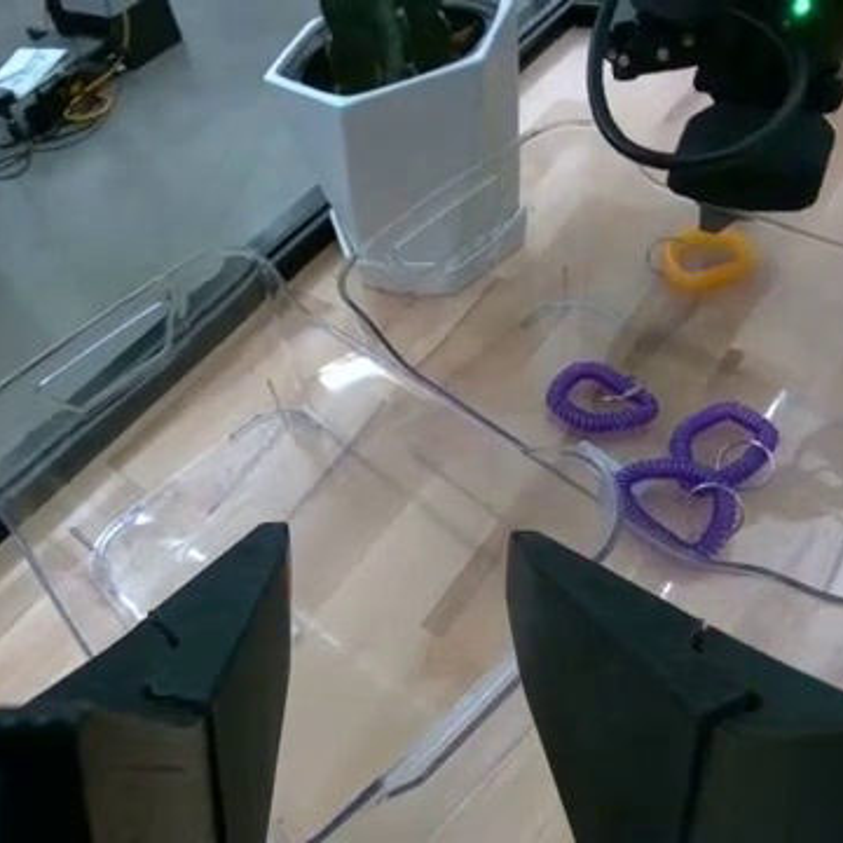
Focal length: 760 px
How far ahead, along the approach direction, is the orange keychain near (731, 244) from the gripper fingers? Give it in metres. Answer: 0.360 metres
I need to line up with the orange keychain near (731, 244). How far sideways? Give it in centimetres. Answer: 22.0 centimetres right
